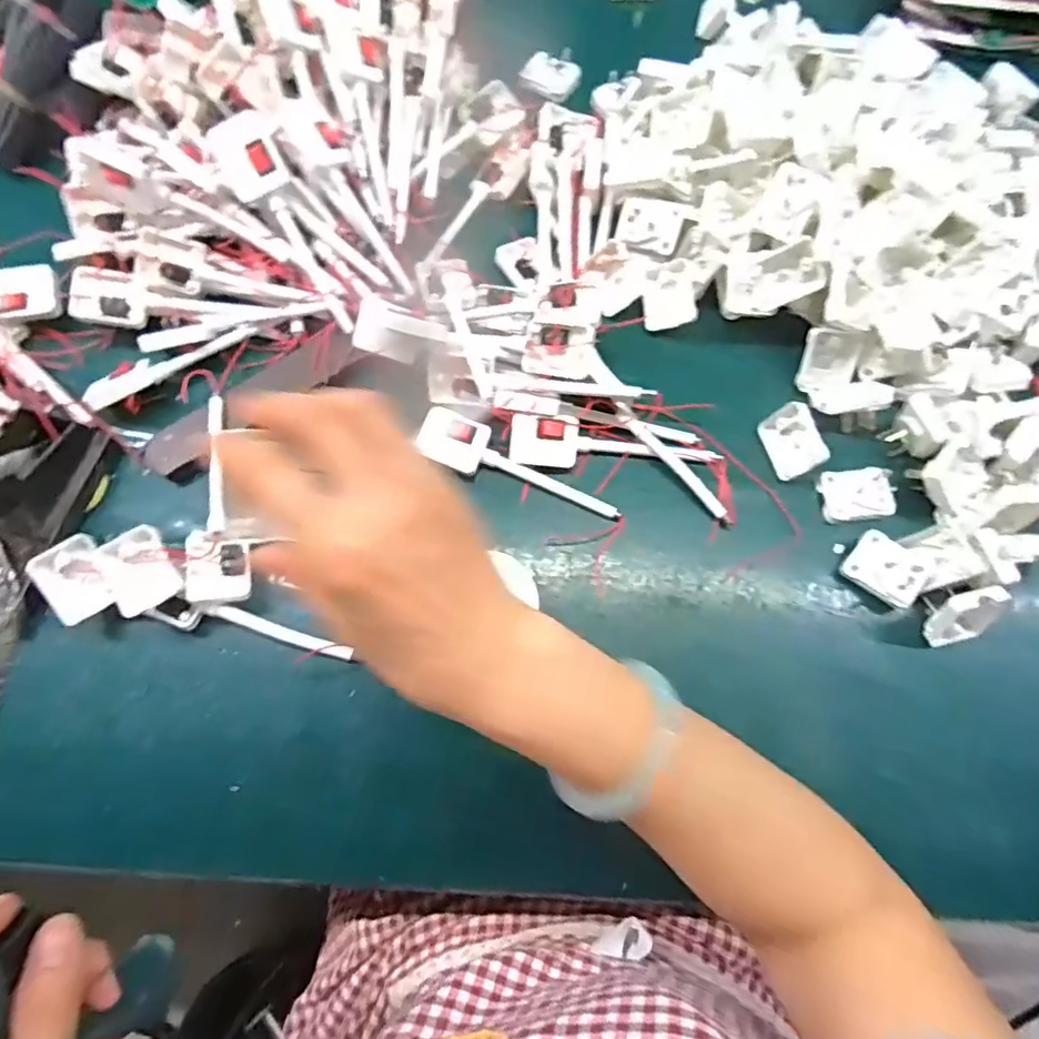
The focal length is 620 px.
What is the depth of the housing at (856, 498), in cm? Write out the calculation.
Opposite edges: (815, 489), (896, 489)
Real size ~ 5.9 cm
Size in pixels = 896 - 815 = 81 px
Depth = focal length * real size / size in pixels = 620 * 5.9 / 81 = 45.2 cm
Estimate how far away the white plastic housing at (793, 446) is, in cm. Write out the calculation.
Opposite edges: (777, 409), (807, 473)
Real size ~ 5.2 cm
Size in pixels = sqrt((807 - 777)**2 + (473 - 409)**2) = 71 px
Depth = focal length * real size / size in pixels = 620 * 5.2 / 71 = 45.4 cm
